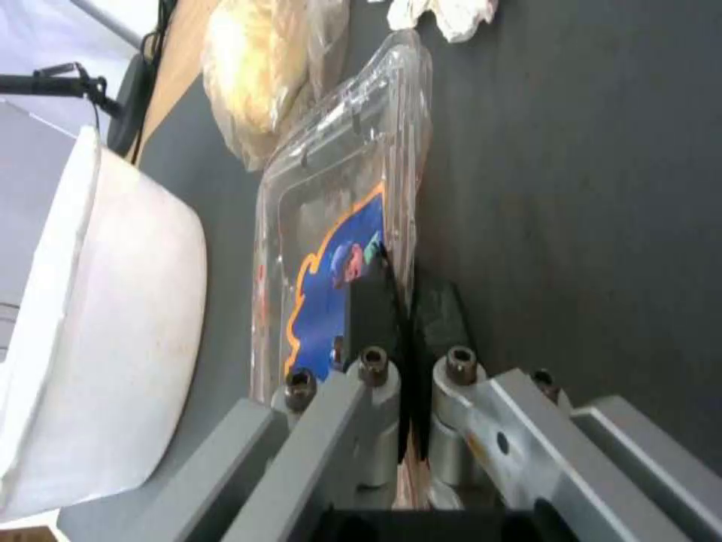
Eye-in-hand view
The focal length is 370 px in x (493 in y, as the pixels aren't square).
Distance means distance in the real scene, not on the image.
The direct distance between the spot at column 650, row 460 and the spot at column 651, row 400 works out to thirty-four millimetres.
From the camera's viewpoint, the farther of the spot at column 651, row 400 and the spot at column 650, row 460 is the spot at column 651, row 400.
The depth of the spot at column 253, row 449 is seventy-one millimetres.
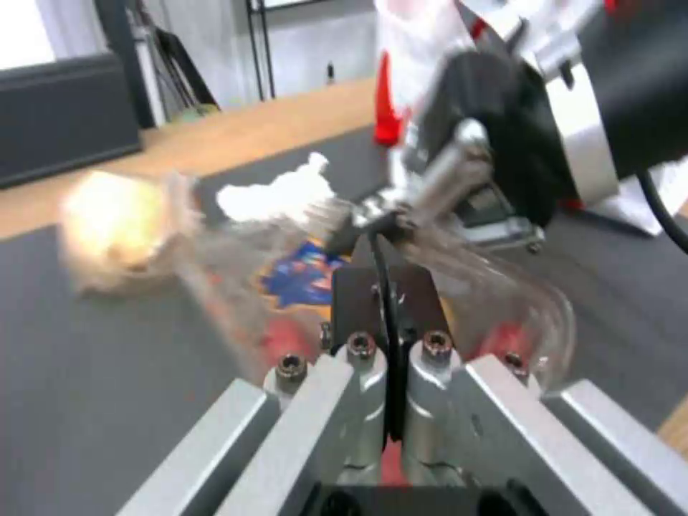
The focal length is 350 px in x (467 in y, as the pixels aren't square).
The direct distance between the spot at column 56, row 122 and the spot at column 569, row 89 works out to five hundred sixty millimetres.
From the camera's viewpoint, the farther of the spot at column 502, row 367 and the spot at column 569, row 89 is the spot at column 569, row 89.
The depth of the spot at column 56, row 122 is four hundred forty-six millimetres.
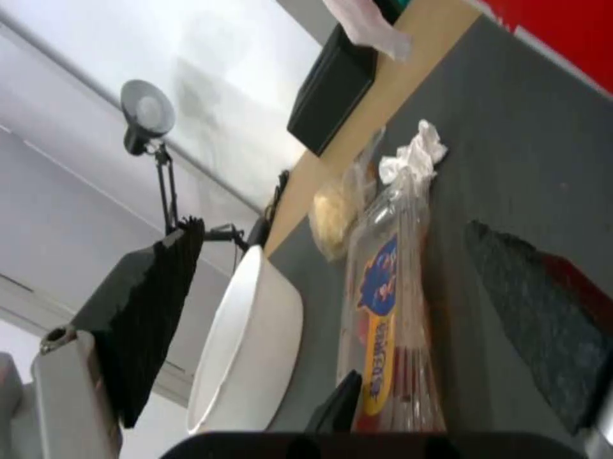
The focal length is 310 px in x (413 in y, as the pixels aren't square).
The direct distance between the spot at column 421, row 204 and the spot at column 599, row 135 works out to one hundred thirty-two millimetres.
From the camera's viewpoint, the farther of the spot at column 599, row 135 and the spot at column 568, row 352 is the spot at column 599, row 135.
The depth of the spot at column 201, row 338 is one thousand two hundred twenty-eight millimetres.
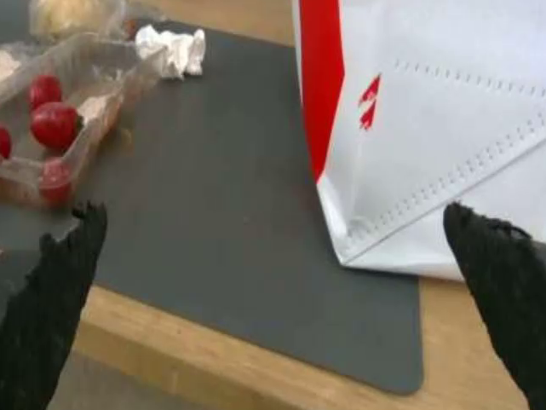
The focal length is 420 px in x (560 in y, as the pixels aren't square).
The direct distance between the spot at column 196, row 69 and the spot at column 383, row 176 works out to two hundred fifty-four millimetres.
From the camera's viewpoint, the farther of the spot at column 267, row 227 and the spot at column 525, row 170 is the spot at column 267, row 227.
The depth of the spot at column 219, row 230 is two hundred sixty-nine millimetres.
